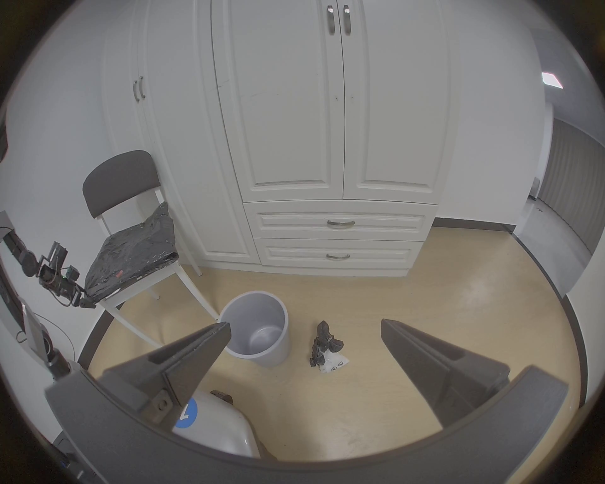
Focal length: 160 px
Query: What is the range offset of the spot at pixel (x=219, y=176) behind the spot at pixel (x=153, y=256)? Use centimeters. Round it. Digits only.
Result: 19
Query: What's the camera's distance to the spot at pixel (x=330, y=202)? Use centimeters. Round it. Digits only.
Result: 59
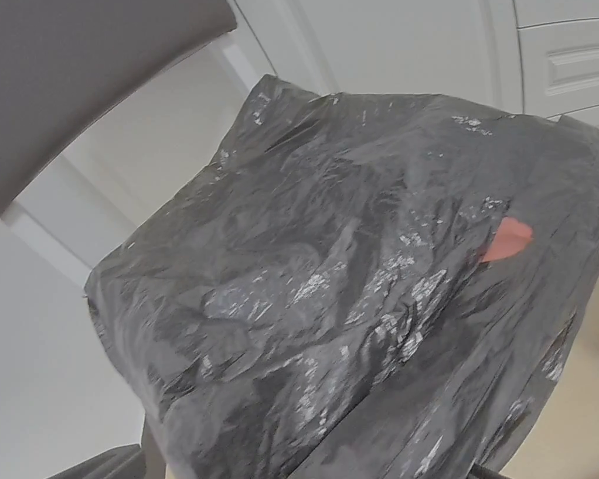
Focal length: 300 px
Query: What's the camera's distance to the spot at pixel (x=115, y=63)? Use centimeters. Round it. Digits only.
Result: 27
